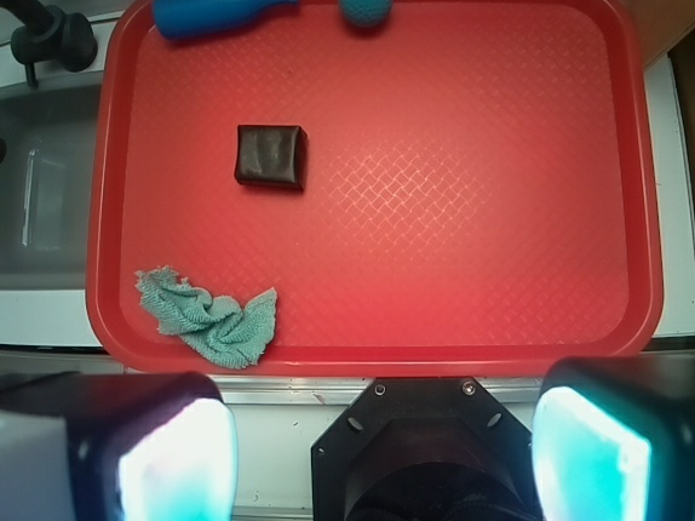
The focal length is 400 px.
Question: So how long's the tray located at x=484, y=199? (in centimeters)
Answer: 43.8 centimeters

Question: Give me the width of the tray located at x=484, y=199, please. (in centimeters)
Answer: 27.5 centimeters

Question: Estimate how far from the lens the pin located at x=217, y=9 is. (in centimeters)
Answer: 30.9 centimeters

